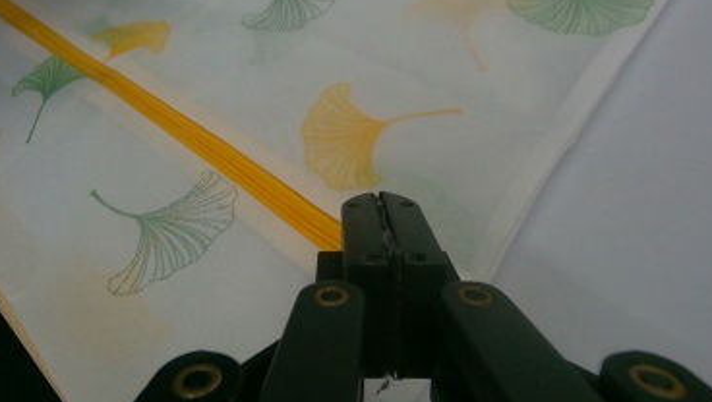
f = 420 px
Operator: What's the z-distance of the zipper @ (x=173, y=126) from the camera (m)?
Robot: 0.186 m.
Operator: Distance between the spot at pixel (x=194, y=101) and the zipper @ (x=173, y=126) please
Use m.
Robot: 0.016 m.
Operator: How much further from the camera does the spot at pixel (x=194, y=101) appear to be than the spot at pixel (x=287, y=234) (m)?
Robot: 0.041 m.
Operator: From where this photo was taken, how far away is the spot at pixel (x=387, y=250) (m)?
Robot: 0.080 m.
Operator: How far is the spot at pixel (x=585, y=178) from me, looking through this camera (m)?
Robot: 0.145 m.
Operator: Estimate the real-world distance between the spot at pixel (x=144, y=130) and the spot at pixel (x=387, y=250). Use m.
Robot: 0.154 m.
Operator: Depth reading at the spot at pixel (x=144, y=130) (m)?
Robot: 0.187 m.
